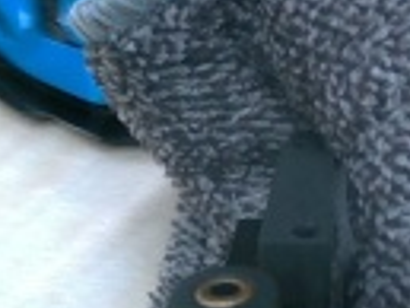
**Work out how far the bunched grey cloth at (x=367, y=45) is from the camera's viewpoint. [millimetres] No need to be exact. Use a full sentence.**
Along the camera's viewing axis, the bunched grey cloth at (x=367, y=45) is 81 mm out.

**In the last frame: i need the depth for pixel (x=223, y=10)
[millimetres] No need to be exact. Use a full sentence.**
Measured from the camera, pixel (x=223, y=10) is 88 mm away.

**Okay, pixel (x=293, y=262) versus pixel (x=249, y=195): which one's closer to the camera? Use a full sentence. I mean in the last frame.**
Between pixel (x=249, y=195) and pixel (x=293, y=262), the nearer to the camera turns out to be pixel (x=293, y=262).

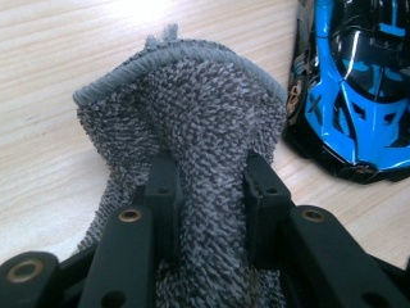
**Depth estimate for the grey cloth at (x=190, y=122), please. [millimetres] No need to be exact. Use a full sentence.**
The grey cloth at (x=190, y=122) sits 81 mm from the camera.

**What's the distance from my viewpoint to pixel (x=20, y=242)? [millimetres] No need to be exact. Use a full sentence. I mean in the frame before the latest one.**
The z-distance from the camera to pixel (x=20, y=242) is 152 mm.

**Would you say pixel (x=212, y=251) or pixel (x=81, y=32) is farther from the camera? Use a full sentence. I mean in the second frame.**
Of pixel (x=212, y=251) and pixel (x=81, y=32), the one with the larger depth is pixel (x=81, y=32).

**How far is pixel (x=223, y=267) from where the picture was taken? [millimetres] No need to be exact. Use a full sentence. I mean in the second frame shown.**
The estimated depth of pixel (x=223, y=267) from the camera is 72 mm.

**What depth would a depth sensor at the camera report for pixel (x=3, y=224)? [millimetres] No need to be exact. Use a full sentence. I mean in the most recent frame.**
Pixel (x=3, y=224) lies at roughly 109 mm from the camera.

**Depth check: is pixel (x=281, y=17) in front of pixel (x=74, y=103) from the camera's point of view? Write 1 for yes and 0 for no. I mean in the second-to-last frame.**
1

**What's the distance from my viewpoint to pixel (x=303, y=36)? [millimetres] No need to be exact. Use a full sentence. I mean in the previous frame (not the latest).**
Pixel (x=303, y=36) has a depth from the camera of 84 mm.

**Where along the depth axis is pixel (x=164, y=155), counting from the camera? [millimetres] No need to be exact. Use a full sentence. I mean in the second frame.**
Relative to the camera, pixel (x=164, y=155) sits at a depth of 88 mm.

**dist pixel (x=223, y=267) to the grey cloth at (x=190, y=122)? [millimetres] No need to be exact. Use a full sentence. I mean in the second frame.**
Measured point to point, pixel (x=223, y=267) and the grey cloth at (x=190, y=122) are 40 mm apart.

